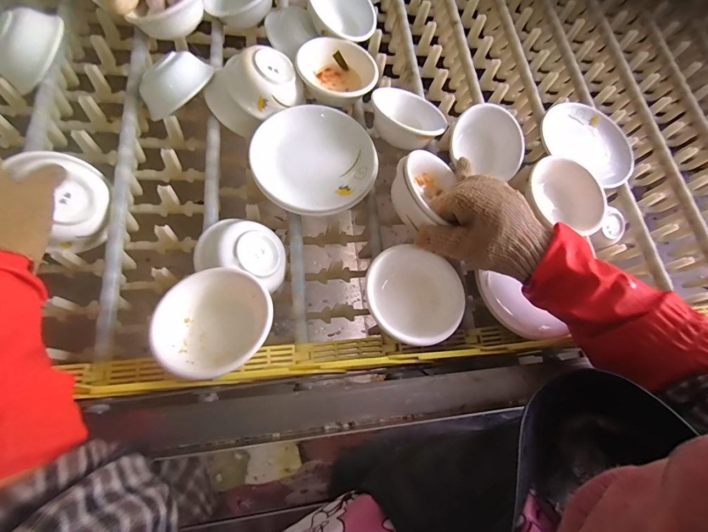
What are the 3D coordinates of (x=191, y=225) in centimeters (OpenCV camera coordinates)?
(-22.5, -5.6, 47.5)

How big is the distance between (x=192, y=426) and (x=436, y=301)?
28.7 centimetres

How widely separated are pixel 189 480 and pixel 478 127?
0.526 metres

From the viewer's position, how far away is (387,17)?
2.074ft

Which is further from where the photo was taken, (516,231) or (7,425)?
(516,231)

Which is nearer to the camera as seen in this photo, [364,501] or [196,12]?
[364,501]

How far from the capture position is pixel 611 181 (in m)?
0.501

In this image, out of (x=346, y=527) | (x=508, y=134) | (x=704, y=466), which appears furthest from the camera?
(x=508, y=134)

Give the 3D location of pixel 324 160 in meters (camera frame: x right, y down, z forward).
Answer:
(-0.039, -0.139, 0.453)

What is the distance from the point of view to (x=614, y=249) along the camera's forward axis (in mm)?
494

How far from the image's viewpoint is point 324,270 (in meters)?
0.507

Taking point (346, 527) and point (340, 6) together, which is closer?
point (346, 527)

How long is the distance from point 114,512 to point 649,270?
0.658 metres

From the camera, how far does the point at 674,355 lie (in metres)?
0.302

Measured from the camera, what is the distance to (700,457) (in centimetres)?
7.2

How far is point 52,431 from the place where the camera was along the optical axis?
243mm

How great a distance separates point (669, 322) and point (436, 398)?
0.732 feet

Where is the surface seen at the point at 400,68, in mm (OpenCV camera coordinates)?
(81, -340, 594)

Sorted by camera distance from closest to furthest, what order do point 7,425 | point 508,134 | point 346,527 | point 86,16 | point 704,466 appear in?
point 704,466
point 346,527
point 7,425
point 508,134
point 86,16

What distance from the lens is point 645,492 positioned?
74 millimetres

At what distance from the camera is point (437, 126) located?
51.2 centimetres

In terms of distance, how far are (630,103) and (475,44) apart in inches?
11.77

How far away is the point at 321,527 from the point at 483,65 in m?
0.760
